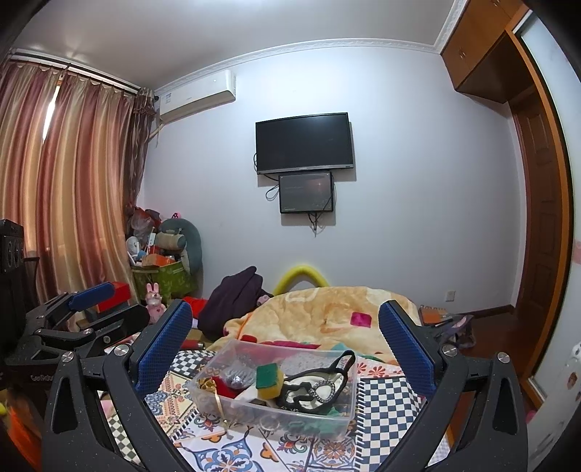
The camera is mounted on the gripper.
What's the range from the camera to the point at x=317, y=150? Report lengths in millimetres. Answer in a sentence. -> The camera sees the point at x=317, y=150 at a depth of 1531 millimetres.
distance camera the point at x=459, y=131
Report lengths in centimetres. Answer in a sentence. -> The point at x=459, y=131 lies at roughly 126.5 centimetres from the camera.
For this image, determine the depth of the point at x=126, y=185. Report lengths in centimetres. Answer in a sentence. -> The distance between the lens and the point at x=126, y=185 is 176.3 centimetres.
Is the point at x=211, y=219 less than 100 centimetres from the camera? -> no
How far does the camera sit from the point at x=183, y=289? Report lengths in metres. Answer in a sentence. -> From the viewpoint of this photo, the point at x=183, y=289 is 1.718 metres away.
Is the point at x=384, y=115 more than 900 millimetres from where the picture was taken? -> yes
